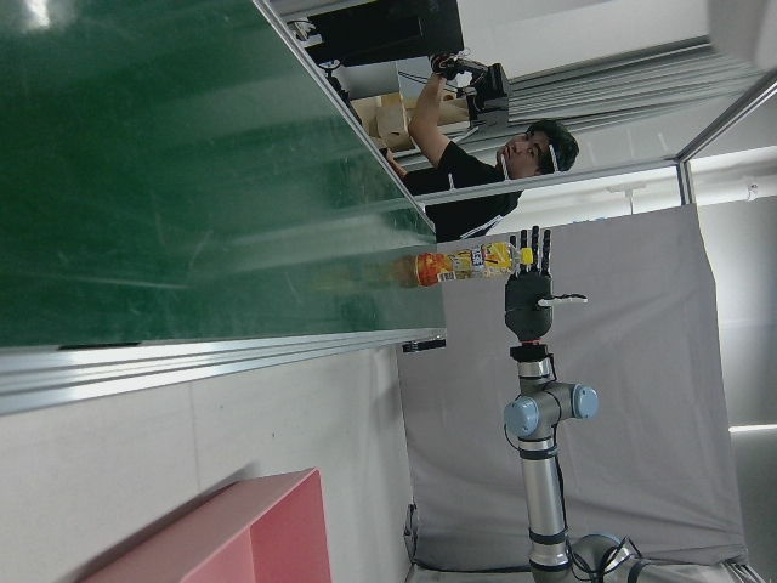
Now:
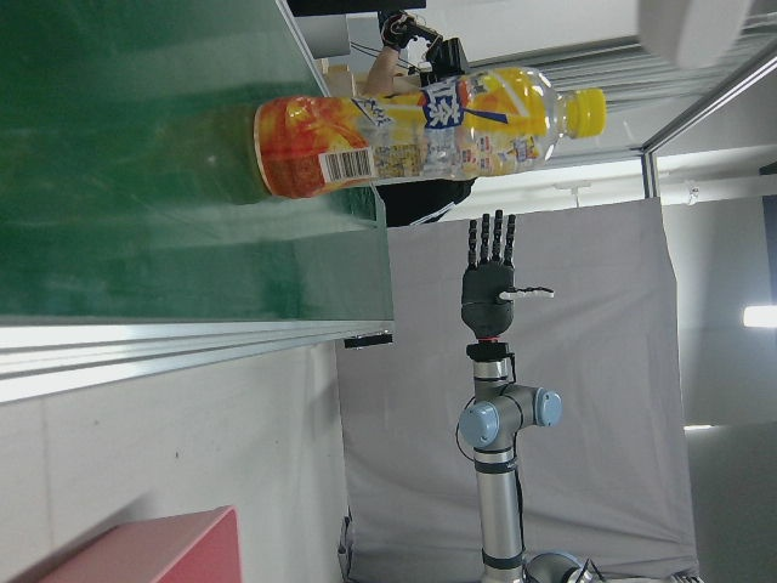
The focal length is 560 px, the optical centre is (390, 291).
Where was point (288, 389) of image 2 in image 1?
[355, 388]
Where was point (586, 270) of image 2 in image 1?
[627, 275]
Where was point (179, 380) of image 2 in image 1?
[272, 378]
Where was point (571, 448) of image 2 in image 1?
[617, 442]
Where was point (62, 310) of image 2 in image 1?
[253, 330]
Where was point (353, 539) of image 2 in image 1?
[418, 526]
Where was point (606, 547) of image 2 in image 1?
[655, 534]
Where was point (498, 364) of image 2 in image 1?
[539, 364]
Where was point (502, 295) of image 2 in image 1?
[540, 302]
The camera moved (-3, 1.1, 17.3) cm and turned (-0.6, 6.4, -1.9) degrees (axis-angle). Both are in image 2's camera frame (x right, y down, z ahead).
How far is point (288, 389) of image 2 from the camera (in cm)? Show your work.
Same point in image 1: (355, 388)
Lens distortion: small
Corrected for the turn = (355, 388) rotated by (0.6, -6.4, 1.9) degrees = (288, 381)
Disparity in y = 381 - 389 = -8 px, too small to triangulate
Depth by eye ≈ 108.7 cm
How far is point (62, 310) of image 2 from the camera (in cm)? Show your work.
Same point in image 1: (253, 330)
Lens distortion: small
Corrected for the turn = (253, 330) rotated by (0.6, -6.4, 1.9) degrees = (183, 320)
Disparity in x = 183 - 62 = 121 px
Pixels from centre = 183 - 390 = -207 px
Depth = (focal length * move right - pixels from centre * move ahead) / disparity = (560 * (-3) - (-207) * 17.3) / 121 = (-1680 - (-3581.1)) / 121 = 1901.1 / 121 = 15.7 cm
